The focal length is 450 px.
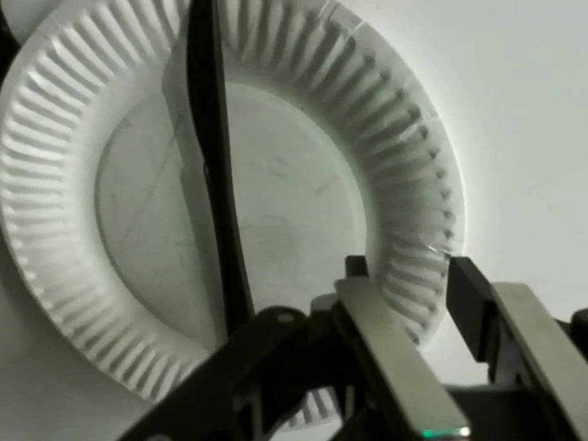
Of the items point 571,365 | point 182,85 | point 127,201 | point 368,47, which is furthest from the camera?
point 127,201

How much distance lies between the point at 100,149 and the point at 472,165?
0.176 metres

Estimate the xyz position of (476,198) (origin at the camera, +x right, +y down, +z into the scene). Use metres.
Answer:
(0.082, -0.010, 0.196)

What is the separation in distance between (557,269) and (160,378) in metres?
0.216

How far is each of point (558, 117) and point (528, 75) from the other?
2.2cm

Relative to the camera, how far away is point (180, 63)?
0.200 m

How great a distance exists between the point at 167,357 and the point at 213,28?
17.5 cm

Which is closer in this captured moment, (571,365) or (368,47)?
(571,365)

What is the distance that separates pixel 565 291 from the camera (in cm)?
20.1

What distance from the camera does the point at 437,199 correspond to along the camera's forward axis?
0.195 metres

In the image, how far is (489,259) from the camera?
20.4 centimetres

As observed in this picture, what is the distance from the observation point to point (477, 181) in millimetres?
194

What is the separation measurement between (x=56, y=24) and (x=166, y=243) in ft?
0.351

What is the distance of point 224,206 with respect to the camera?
0.717 feet

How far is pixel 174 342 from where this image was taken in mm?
256

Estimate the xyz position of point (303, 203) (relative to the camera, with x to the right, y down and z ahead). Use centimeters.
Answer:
(0.5, -0.8, 21.3)

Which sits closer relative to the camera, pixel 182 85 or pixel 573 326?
pixel 573 326

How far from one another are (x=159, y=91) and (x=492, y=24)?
0.145 meters

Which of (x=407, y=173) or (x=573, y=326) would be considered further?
(x=407, y=173)

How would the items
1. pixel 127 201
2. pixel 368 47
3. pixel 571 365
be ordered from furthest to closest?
pixel 127 201
pixel 368 47
pixel 571 365

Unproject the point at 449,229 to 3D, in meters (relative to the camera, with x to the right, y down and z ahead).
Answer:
(0.070, 0.004, 0.198)

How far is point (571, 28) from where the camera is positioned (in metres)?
0.167

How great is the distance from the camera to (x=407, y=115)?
0.187m
